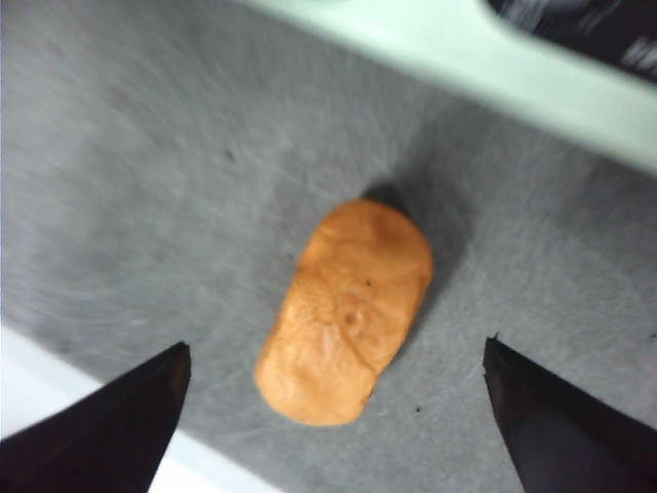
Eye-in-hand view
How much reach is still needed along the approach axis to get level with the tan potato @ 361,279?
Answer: Around 1.8 inches.
